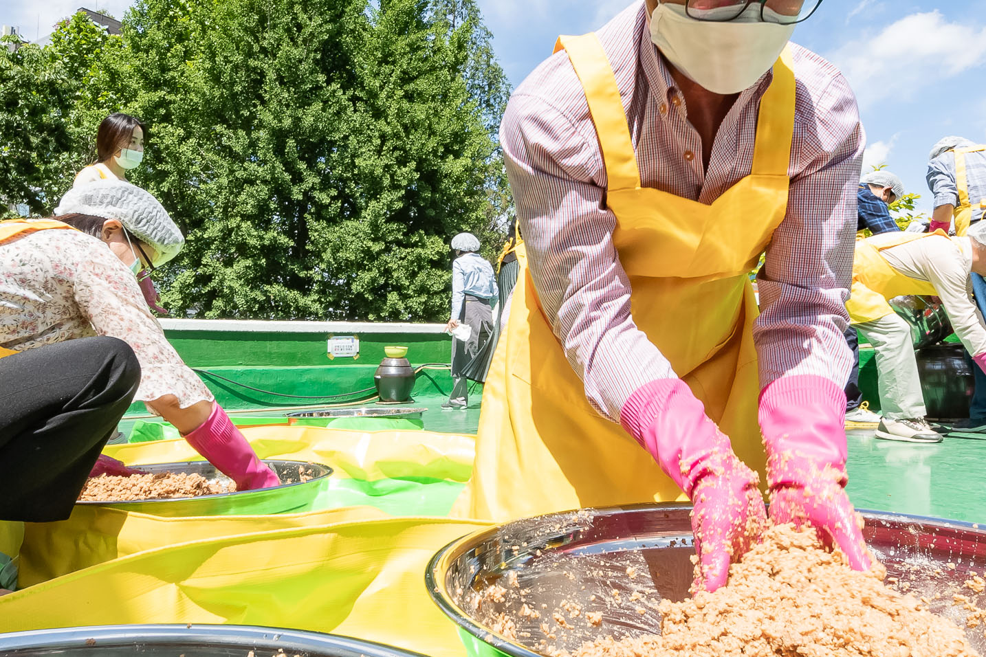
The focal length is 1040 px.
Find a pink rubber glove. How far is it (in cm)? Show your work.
Position in the image: (700, 471)
Endpoints: (654, 381), (729, 581)
Apparent span = √((729 − 654)² + (581 − 381)²) = 214 px
Physical span ≈ 22.0 cm
Distance from the camera = focal length × physical span ÷ apparent span = 1040 × 22.0 ÷ 214 = 106.9 cm
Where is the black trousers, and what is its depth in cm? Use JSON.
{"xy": [5, 464], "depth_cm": 146.7}
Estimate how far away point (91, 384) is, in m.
1.497
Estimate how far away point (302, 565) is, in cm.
130.2
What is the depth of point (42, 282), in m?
1.730
